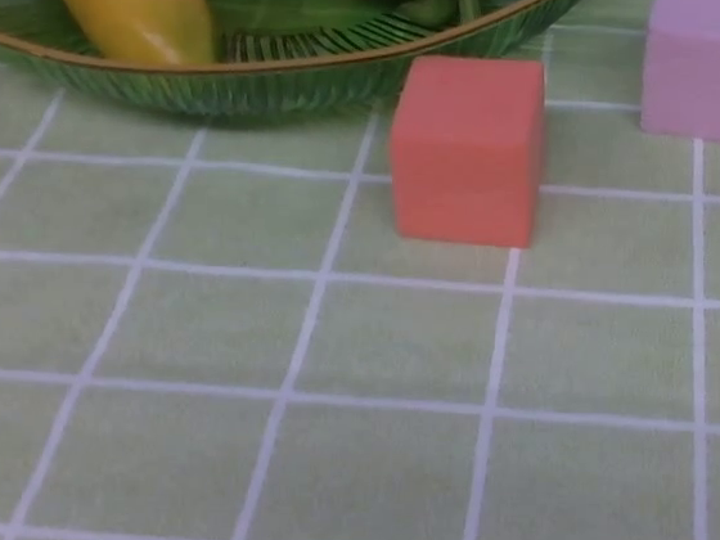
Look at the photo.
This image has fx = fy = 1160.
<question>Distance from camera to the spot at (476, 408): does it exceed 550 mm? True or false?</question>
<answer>False.</answer>
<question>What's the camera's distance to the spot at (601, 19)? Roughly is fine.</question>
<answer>371 mm.</answer>
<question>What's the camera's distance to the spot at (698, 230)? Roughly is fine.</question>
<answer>301 mm.</answer>
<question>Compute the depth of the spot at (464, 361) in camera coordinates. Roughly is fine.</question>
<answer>281 mm.</answer>
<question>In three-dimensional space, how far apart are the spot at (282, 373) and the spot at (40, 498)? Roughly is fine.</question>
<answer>59 mm.</answer>
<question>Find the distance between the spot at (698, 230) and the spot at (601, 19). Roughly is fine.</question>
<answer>101 mm.</answer>
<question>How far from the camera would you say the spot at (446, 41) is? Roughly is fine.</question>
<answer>312 mm.</answer>
